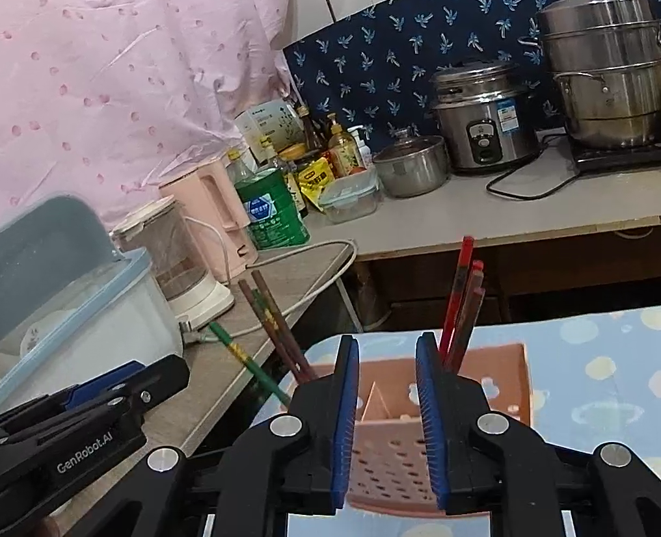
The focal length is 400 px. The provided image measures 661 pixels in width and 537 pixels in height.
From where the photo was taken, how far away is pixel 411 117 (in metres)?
1.203

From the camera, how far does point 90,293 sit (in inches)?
25.43

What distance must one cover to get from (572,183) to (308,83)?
94.2 centimetres

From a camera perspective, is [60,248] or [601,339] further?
[60,248]

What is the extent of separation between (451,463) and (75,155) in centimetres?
84.8

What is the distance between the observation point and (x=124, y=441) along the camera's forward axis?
119 millimetres

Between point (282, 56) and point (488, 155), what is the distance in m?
0.807

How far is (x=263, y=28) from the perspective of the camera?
3.557 ft

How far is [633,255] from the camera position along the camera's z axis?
0.616 meters

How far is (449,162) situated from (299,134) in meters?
0.566

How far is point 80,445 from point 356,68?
4.205ft

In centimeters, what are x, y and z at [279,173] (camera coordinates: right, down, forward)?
(-11.7, -21.0, 88.1)

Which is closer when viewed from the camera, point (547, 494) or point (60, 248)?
point (547, 494)

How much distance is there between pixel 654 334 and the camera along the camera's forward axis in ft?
1.128

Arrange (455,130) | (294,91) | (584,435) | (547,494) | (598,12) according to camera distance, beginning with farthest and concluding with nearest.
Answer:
1. (294,91)
2. (455,130)
3. (598,12)
4. (584,435)
5. (547,494)

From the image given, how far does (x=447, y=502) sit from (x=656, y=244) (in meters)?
0.793

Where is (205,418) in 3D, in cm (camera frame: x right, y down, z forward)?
(-15.9, 18.4, 46.0)

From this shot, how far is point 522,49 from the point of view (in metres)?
0.902

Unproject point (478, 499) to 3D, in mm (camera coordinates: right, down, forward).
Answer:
(26, 44, 63)

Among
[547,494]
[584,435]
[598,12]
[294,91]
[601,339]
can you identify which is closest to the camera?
[547,494]

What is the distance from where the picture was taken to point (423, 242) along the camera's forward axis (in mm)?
714

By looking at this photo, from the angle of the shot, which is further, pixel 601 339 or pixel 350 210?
pixel 350 210

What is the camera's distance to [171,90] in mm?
878
